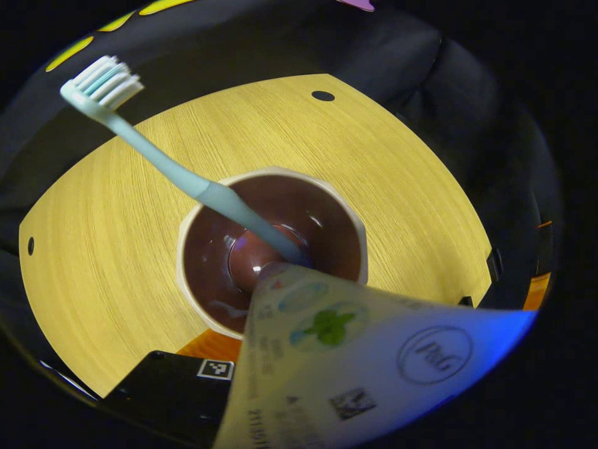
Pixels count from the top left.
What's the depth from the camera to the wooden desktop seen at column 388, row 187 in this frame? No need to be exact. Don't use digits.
Forty-nine centimetres.

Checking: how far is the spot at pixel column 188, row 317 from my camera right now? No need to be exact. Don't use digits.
Twenty-seven centimetres.

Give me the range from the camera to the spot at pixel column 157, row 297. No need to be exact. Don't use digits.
Twenty-seven centimetres.

